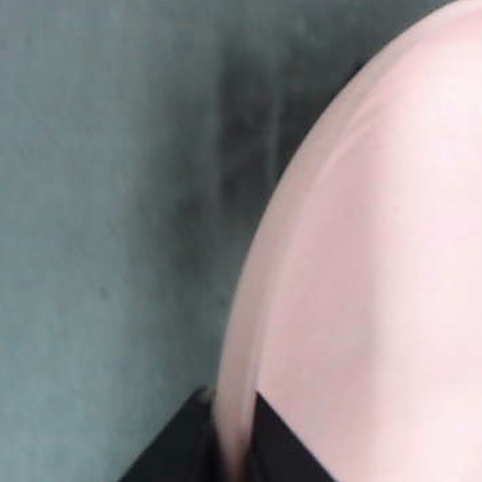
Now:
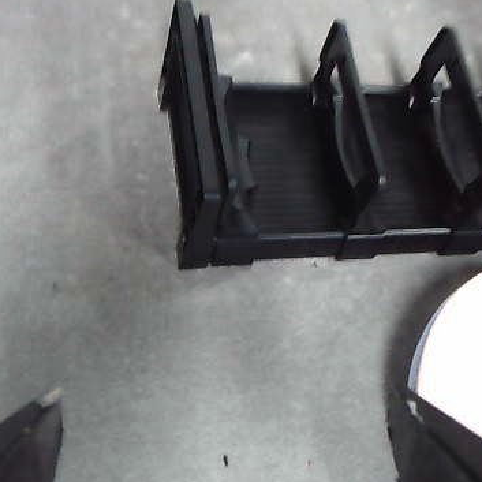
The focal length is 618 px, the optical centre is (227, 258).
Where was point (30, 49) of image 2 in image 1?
[212, 71]
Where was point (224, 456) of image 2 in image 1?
hidden
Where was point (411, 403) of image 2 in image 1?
on the gripper
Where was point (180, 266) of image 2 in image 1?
hidden
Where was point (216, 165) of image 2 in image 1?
hidden
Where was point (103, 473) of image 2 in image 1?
hidden
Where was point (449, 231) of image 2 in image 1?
out of view
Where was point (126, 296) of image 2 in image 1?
hidden
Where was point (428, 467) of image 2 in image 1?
on the gripper
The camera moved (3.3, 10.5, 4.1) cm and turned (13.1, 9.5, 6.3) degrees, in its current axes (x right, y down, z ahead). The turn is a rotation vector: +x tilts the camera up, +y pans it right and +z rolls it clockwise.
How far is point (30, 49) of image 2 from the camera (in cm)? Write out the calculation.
Same point in image 1: (212, 71)
Lens distortion: small
With the camera's turn undone = (212, 71) rotated by (-13.1, -9.5, -6.3) degrees = (98, 224)
Parallax in y = 224 − 49 = 175 px
Pixels from centre = 224 − 258 = -34 px
Depth = (focal length × move down − pixels from centre × move ahead) / parallax = (618 × 10.5 − (-34) × 4.1) / 175 = (6489 − (-139.4)) / 175 = 6628.4 / 175 = 37.9 cm
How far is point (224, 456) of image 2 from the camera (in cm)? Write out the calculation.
Same point in image 1: hidden, so can't triangulate
Estimated depth ≈ 30.6 cm
